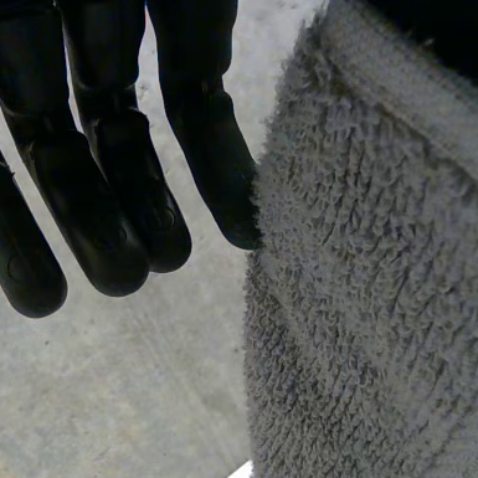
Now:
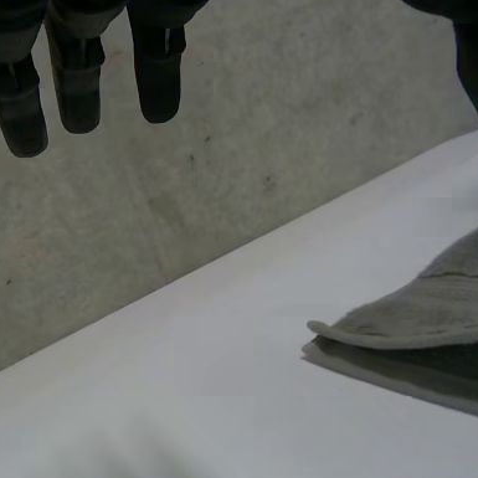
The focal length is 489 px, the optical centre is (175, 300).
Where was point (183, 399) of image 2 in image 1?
out of view
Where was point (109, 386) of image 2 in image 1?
out of view
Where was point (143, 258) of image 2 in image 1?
[204, 454]
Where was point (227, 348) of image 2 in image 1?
out of view
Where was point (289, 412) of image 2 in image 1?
out of view
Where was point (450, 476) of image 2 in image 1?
out of view
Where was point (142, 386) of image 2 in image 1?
out of view
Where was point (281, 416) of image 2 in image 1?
out of view
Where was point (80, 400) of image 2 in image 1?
out of view
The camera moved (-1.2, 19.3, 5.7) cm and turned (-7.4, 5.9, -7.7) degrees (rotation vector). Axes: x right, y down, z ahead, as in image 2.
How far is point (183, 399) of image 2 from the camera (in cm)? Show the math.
Same point in image 1: out of view, so can't triangulate
Estimated depth ~ 35.4 cm
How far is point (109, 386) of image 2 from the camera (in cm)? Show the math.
Same point in image 1: out of view, so can't triangulate
Estimated depth ~ 43.3 cm
